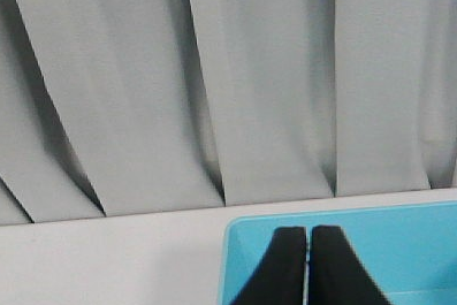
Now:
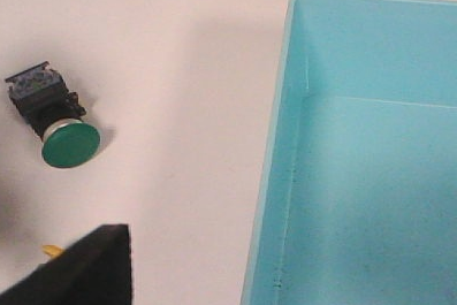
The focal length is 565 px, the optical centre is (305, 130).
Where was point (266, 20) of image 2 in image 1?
[221, 240]
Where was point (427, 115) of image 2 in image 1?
hidden
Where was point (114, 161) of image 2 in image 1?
out of view
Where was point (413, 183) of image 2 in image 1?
out of view
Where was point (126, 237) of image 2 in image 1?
on the gripper
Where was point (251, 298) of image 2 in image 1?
out of view
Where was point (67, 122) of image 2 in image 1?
out of view
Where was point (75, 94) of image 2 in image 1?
out of view
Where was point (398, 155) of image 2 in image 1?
out of view
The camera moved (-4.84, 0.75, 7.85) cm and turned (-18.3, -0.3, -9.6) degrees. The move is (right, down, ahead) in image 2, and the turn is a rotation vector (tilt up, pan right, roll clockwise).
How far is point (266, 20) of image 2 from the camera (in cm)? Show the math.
Same point in image 1: (221, 240)
Lens distortion: small
With the camera's turn undone = (221, 240) rotated by (18.3, 0.3, 9.6) degrees = (223, 43)
Shift in x = 223 - 266 = -43 px
Pixels from centre = 223 - 305 = -82 px
Depth = (focal length × move right - pixels from centre × move ahead) / shift = (565 × (-4.84) - (-82) × 7.85) / (-43) = (-2734.6 - (-643.7)) / (-43) = -2090.9 / (-43) = 48.6 cm
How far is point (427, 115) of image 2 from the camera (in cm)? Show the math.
Same point in image 1: hidden, so can't triangulate
Estimated depth ≈ 43.2 cm
